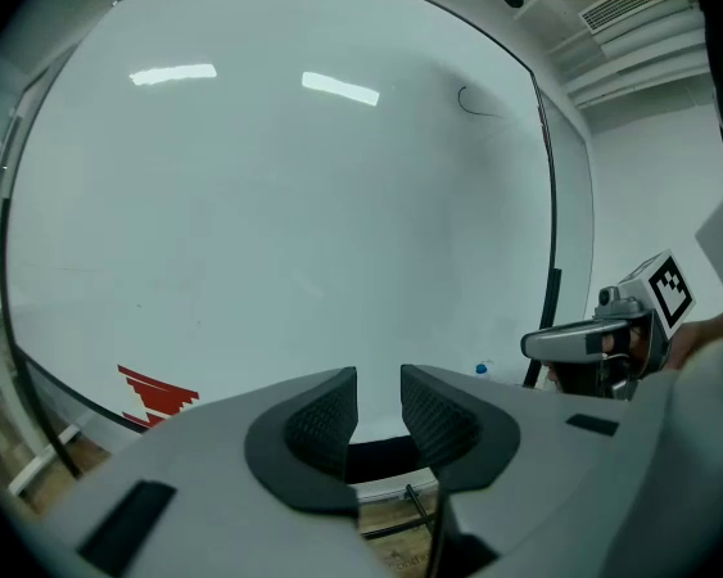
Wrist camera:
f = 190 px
1. Relative to the camera, is the spot seen at column 482, row 367 farther off than the point at column 299, row 320? Yes or no?
Yes.
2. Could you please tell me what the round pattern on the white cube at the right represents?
The pattern is actually square, not round.
3. The point at column 545, row 236 and the spot seen at column 482, row 367: distance? In mm, please. Just the number.
291
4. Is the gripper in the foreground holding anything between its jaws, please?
No, its jaws are empty.
5. quick q: the point at column 392, row 120 farther from cam than the point at column 373, row 434? Yes or no?
No.
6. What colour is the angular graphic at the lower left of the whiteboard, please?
The angular graphic is red.
